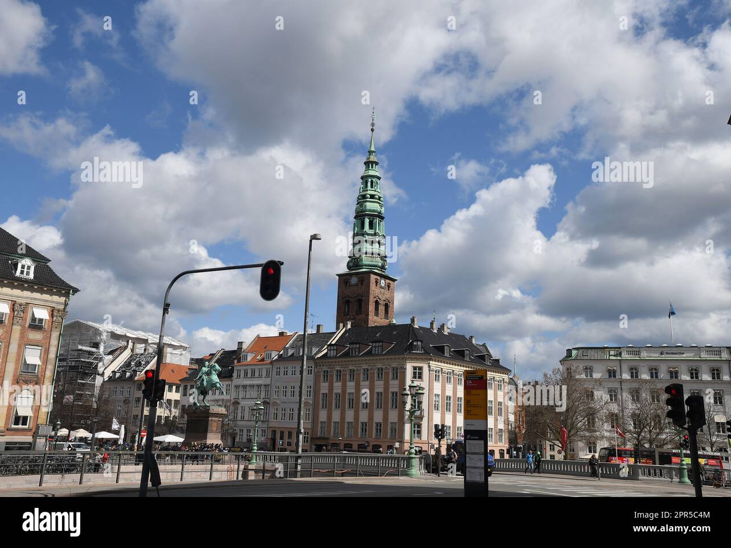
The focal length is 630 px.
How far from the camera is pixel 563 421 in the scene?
70.8 metres

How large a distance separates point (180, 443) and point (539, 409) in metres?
41.1

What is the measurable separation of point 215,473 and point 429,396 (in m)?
48.2

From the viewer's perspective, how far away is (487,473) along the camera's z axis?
54.9ft

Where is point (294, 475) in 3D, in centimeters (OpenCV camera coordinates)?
(-345, 988, 3100)

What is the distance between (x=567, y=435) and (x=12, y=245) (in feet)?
188

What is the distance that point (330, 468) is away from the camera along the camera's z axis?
3491 cm

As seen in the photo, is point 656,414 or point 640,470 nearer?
point 640,470

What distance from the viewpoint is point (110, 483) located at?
81.4 ft

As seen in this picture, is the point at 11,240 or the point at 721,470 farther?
the point at 11,240

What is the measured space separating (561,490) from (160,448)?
39.2 meters

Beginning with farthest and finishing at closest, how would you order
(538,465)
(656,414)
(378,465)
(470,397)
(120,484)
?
(656,414), (538,465), (378,465), (120,484), (470,397)

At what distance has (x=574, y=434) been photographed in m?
70.8

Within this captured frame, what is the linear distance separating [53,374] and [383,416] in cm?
3917

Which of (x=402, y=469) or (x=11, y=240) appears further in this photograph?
(x=11, y=240)

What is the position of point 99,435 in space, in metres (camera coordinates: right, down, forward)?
(-20.94, 12.76, 49.84)

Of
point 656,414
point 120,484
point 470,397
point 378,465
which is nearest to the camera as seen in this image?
point 470,397

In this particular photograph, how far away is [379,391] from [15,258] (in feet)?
146

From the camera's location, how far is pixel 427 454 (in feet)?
146

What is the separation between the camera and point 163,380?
19462mm

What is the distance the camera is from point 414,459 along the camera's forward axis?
35.6m

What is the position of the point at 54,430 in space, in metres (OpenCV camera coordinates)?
(-34.35, 17.24, 69.86)

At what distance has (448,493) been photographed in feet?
75.8
